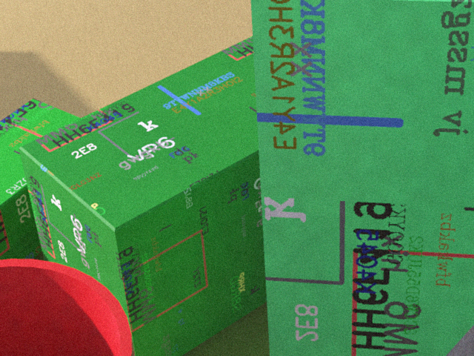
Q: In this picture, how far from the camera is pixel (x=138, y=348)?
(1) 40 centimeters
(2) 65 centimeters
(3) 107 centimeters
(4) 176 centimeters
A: 1
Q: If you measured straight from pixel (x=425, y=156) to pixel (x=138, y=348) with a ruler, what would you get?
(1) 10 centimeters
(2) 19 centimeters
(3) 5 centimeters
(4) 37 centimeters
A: 2
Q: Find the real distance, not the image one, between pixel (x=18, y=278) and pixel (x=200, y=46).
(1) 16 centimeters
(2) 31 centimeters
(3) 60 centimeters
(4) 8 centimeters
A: 2
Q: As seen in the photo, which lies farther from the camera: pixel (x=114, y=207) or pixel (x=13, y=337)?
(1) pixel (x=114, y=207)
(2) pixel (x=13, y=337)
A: 1
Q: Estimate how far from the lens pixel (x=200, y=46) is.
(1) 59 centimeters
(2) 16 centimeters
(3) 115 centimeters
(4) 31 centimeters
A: 1
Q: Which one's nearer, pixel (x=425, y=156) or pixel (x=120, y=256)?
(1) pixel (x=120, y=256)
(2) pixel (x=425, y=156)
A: 2
